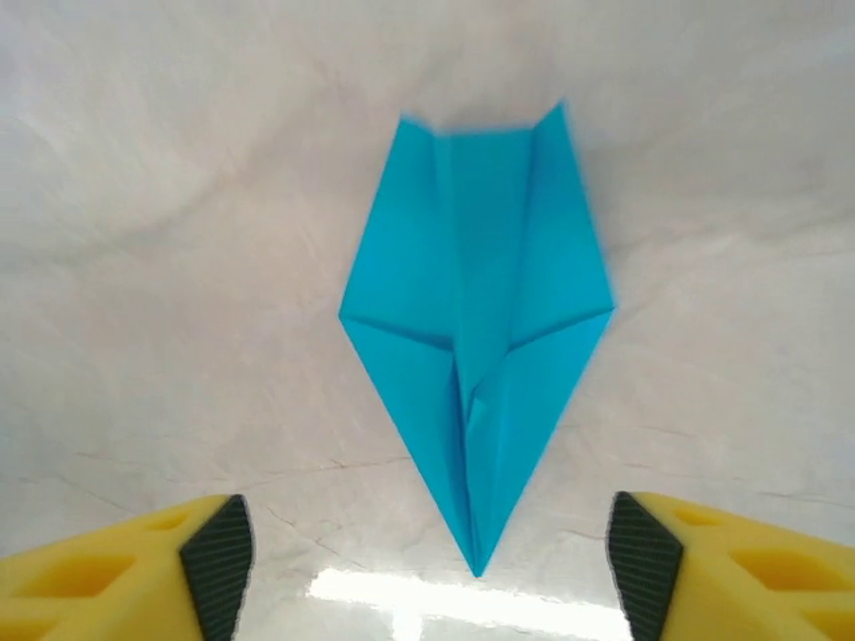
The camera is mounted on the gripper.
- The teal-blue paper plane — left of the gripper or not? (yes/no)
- no
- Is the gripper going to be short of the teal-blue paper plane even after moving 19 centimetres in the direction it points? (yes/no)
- no
